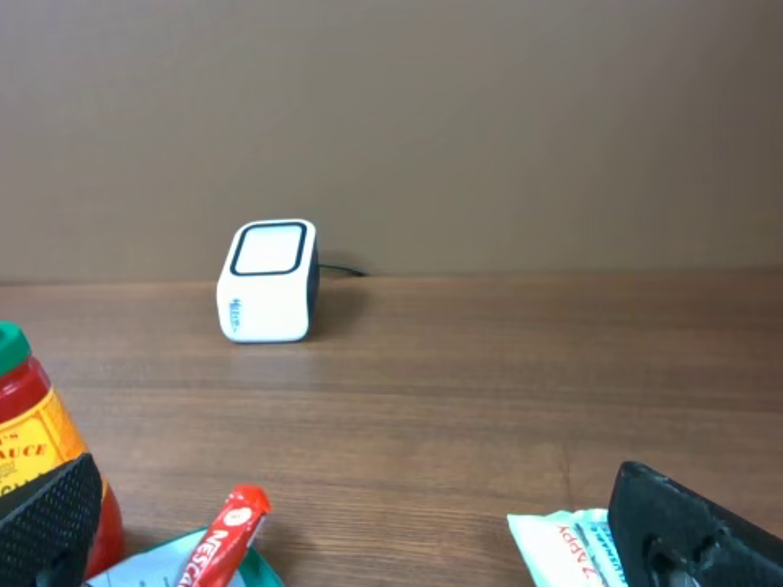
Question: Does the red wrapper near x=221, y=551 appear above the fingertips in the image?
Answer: no

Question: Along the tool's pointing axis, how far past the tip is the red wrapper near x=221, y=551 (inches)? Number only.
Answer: 4.7

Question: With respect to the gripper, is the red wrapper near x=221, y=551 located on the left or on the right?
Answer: left

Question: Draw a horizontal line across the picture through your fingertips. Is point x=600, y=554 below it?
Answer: yes

